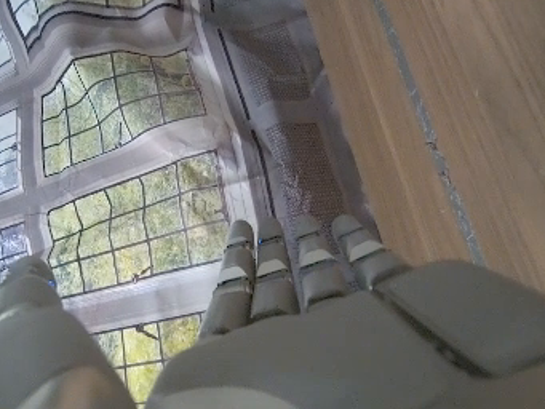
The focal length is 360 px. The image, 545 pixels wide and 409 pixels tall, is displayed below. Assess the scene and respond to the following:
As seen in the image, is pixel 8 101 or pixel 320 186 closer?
pixel 320 186

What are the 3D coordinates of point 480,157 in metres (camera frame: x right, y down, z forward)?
(0.136, -0.028, 0.274)

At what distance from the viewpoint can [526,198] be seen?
0.783 ft

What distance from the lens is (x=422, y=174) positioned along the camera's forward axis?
0.37 m

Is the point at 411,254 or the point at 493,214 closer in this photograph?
the point at 493,214

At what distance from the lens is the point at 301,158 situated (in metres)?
0.58

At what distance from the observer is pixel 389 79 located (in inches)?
15.53

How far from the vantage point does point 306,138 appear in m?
0.60

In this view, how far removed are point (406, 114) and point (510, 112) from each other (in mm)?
141

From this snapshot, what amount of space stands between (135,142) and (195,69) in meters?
0.17

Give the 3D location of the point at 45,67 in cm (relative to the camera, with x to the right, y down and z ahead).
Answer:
(-45.3, -25.1, 66.0)

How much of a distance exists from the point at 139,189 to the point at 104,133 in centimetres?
12.8

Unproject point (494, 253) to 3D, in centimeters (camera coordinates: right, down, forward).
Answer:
(15.4, 3.4, 28.5)

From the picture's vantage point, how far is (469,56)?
25.9 cm

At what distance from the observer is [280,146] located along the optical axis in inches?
22.99

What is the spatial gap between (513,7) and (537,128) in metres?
0.06

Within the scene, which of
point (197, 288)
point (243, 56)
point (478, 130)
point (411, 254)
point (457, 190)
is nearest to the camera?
point (478, 130)

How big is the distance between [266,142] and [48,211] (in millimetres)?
421

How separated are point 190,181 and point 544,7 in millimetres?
445

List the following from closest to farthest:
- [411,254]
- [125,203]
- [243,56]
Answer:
[411,254] < [125,203] < [243,56]

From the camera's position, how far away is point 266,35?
676 mm

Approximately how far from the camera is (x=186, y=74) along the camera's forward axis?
642 millimetres

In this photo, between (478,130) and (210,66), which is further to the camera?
(210,66)
